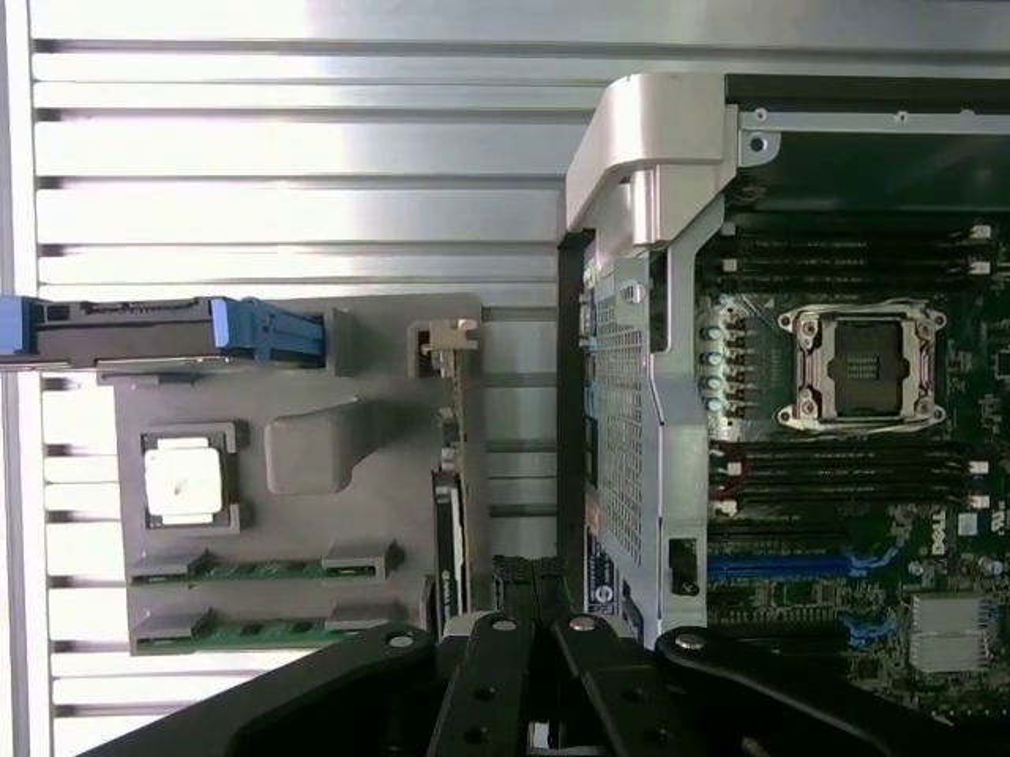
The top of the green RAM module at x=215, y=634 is 2 centimetres above the table.
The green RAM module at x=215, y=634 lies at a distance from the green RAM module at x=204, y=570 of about 4 centimetres.
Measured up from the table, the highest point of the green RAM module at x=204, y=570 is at 2 centimetres.
